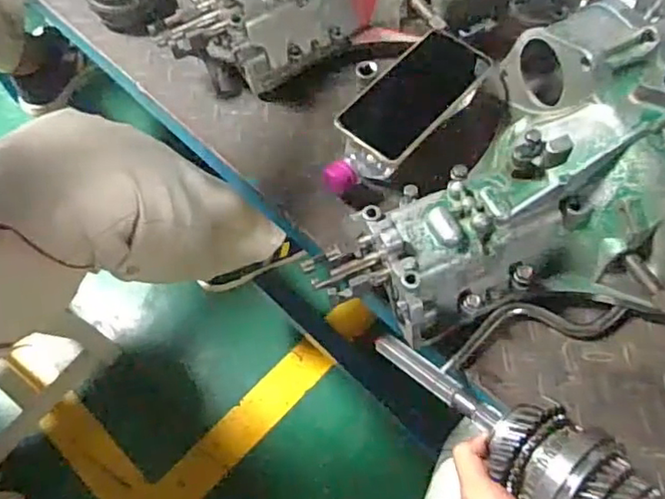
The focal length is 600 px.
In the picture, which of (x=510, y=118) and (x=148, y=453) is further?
(x=148, y=453)

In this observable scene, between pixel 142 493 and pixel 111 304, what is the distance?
394mm

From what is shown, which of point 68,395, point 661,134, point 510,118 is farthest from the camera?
point 68,395

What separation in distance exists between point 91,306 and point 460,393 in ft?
3.304

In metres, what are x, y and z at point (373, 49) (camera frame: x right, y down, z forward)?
(0.048, -0.231, 0.696)

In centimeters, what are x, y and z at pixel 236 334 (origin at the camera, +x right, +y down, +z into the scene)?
(-20.1, 17.9, 126.0)

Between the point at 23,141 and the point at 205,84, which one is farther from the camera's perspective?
the point at 205,84

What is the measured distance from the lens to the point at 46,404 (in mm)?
1148

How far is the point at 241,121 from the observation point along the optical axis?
660mm

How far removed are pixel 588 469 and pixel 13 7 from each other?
1.089 meters

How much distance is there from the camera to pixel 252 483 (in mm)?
1167

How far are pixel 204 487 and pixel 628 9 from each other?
106.0 centimetres

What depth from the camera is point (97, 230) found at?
53.5cm

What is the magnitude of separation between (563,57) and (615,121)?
0.079 metres

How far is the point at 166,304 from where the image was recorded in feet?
4.265

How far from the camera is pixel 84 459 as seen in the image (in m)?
1.149

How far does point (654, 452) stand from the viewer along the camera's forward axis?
1.632 ft

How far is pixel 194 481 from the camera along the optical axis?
3.829 feet

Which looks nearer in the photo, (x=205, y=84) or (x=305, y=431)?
(x=205, y=84)

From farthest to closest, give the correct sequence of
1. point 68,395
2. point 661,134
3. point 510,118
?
point 68,395 → point 510,118 → point 661,134

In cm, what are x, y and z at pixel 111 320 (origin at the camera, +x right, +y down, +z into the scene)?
(-47.4, 15.3, 129.4)

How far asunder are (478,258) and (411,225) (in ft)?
0.207

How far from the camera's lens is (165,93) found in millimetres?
682
